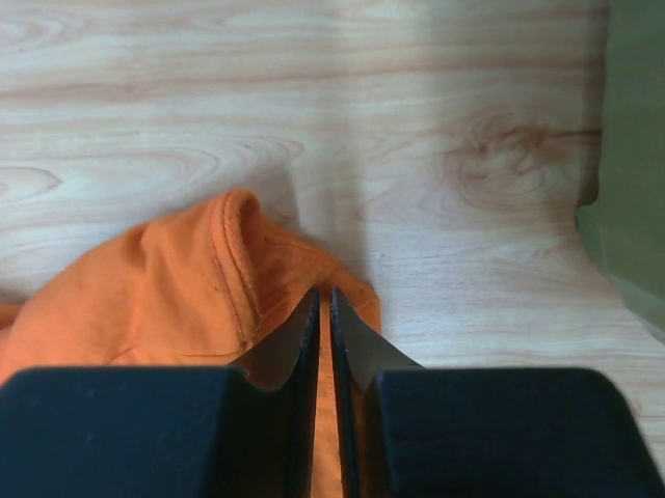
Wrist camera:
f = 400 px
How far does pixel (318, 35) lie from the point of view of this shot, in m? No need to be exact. It's about 0.14 m away.
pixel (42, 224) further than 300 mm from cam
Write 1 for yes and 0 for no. 0
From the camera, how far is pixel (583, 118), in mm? About 145 mm from the camera.
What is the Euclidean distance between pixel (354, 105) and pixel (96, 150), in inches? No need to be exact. The distance is about 4 in.
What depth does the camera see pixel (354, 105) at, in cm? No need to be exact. 15 cm, roughly.
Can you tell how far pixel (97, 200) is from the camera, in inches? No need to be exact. Maybe 6 in.
